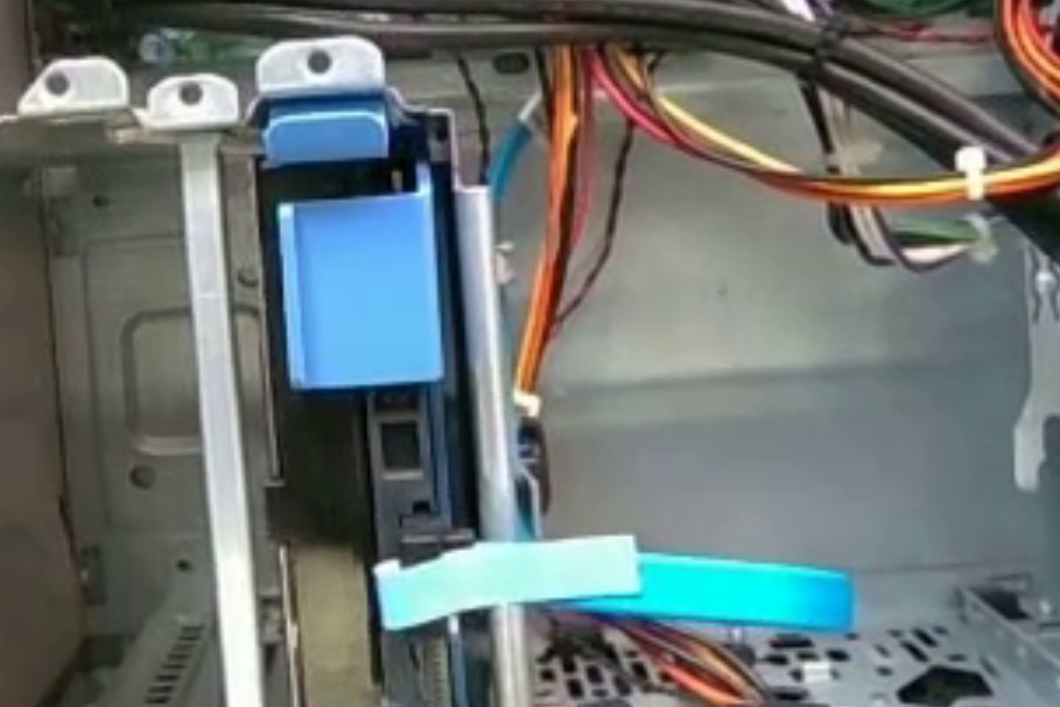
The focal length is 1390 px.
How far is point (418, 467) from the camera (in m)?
0.199
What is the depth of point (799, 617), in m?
0.189
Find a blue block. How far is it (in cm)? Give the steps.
Position in the image: (358, 253)
Edge pixels: (354, 202), (368, 387)
Apparent span = sqrt((368 - 354)^2 + (387 - 202)^2) = 186 px
True span: about 2.6 cm
Depth = focal length * true span / apparent span = 1390 * 2.6 / 186 = 19.4 cm
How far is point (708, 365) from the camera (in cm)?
35.1
